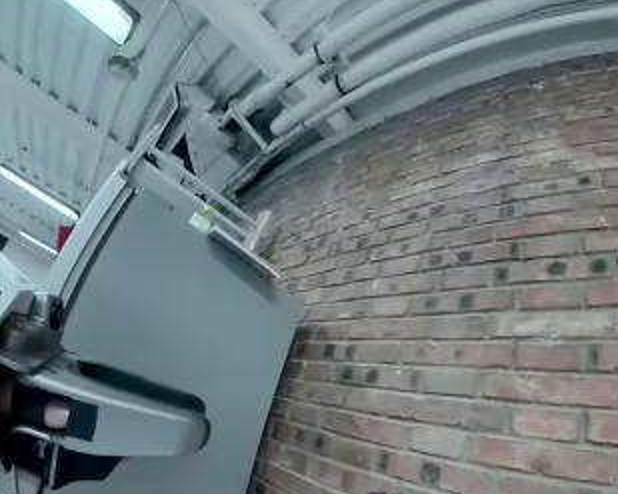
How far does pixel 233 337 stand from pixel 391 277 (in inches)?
16.20

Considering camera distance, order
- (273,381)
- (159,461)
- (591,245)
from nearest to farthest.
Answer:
(591,245) → (159,461) → (273,381)

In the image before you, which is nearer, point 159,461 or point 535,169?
point 159,461

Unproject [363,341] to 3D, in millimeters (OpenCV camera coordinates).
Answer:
(125, 222, 691)

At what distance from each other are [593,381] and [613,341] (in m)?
0.08

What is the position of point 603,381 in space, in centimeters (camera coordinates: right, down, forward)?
(43.5, 17.2, 28.2)

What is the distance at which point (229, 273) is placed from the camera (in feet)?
2.32

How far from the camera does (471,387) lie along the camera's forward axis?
0.43m

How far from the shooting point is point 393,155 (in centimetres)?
115.7

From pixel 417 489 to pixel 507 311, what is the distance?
376 mm

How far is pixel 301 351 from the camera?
839 millimetres

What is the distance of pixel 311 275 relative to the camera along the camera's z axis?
1.04 m

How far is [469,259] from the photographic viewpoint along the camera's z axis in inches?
24.19

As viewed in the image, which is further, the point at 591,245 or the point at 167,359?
the point at 167,359

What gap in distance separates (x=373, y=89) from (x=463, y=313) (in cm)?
109.7

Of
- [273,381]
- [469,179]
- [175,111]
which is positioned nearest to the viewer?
[273,381]

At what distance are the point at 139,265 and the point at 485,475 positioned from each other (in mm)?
725

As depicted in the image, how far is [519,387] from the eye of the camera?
374 mm

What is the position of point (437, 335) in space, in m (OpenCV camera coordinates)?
(0.257, 0.171, 0.554)

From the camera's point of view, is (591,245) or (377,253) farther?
(377,253)

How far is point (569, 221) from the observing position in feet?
1.61

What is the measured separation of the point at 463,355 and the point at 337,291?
17.73 inches

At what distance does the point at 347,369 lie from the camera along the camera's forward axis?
26.46 inches
